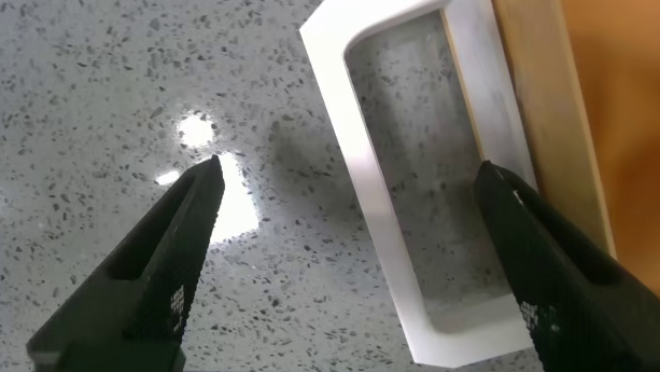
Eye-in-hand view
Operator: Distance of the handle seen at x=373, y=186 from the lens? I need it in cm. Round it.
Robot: around 13 centimeters
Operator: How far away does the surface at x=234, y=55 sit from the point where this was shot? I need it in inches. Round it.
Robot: around 6 inches
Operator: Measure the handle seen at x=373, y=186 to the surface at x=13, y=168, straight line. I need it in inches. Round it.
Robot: around 7 inches
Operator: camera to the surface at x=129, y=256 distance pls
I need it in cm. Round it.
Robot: around 8 centimeters
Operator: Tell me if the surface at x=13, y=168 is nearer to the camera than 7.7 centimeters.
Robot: no
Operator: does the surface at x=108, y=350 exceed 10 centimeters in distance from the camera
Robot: no
